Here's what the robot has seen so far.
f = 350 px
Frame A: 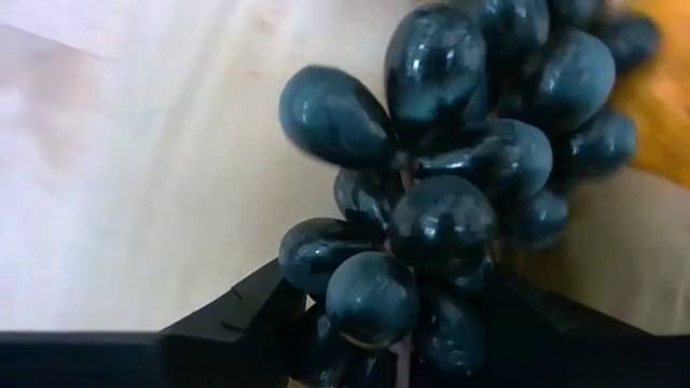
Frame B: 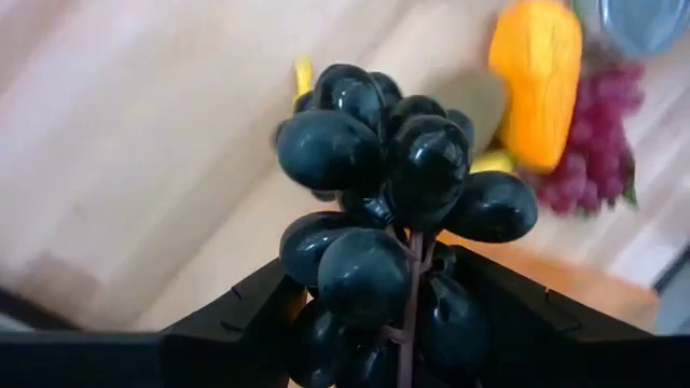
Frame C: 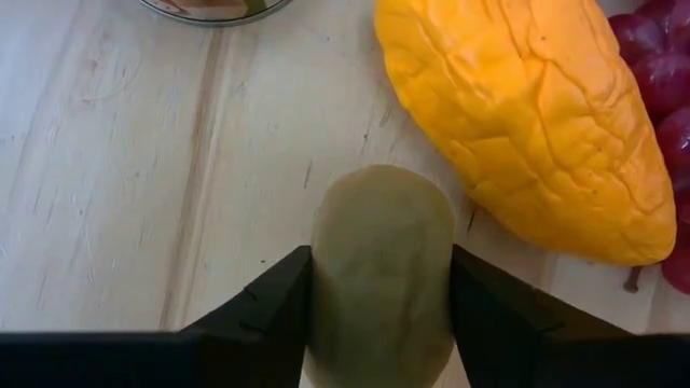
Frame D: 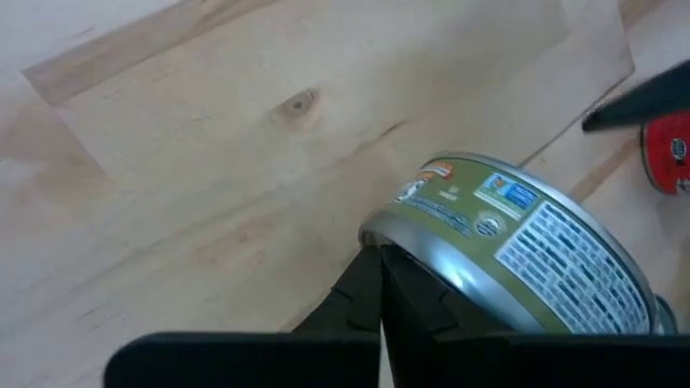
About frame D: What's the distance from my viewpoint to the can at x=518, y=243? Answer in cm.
8.1 centimeters
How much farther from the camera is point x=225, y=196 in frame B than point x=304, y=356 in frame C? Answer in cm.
14.6 centimeters
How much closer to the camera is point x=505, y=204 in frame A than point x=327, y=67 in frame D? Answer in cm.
5.7 centimeters
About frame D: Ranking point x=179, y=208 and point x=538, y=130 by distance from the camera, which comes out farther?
point x=538, y=130
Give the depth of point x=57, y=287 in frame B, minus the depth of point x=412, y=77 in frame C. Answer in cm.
12.7 centimeters
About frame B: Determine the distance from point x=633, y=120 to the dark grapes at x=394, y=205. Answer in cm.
33.9 centimeters
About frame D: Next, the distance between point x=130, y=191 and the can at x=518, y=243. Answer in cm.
11.4 centimeters
